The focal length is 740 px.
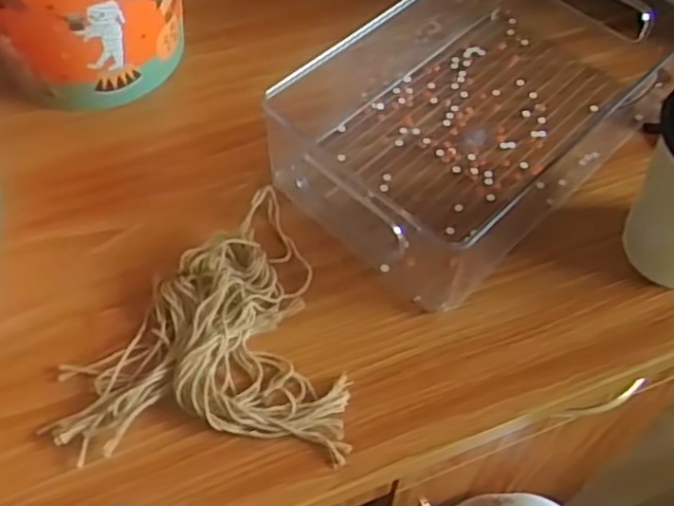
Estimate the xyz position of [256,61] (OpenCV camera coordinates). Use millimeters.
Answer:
(-62, -146, 562)

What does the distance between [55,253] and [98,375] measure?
89 mm

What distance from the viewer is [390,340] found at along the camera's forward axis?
0.435m

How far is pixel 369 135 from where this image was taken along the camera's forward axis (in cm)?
50.5

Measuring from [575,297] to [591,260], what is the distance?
0.153ft

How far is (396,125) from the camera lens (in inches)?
20.15

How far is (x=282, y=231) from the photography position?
465 millimetres

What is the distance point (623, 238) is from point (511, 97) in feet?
0.444

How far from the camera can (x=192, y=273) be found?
1.398 ft

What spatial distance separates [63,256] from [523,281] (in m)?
0.282

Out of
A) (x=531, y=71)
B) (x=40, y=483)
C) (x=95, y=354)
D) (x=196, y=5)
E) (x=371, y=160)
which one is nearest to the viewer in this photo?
(x=40, y=483)

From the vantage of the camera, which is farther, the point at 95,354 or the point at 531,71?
the point at 531,71

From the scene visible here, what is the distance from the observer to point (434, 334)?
1.386 ft

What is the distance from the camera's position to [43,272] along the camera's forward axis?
443 mm

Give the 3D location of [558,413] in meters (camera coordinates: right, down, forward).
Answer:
(0.157, 0.113, 0.519)

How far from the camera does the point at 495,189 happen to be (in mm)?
480

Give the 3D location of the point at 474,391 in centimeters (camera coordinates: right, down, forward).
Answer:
(7.8, 7.8, 41.6)

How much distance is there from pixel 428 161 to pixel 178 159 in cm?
16.8

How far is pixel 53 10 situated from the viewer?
438 mm

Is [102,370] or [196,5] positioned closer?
[102,370]

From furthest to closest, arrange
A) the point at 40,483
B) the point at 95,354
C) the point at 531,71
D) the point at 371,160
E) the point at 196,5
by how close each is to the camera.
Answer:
the point at 196,5, the point at 531,71, the point at 371,160, the point at 95,354, the point at 40,483

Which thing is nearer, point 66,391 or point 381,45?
point 66,391

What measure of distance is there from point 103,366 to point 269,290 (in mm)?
101
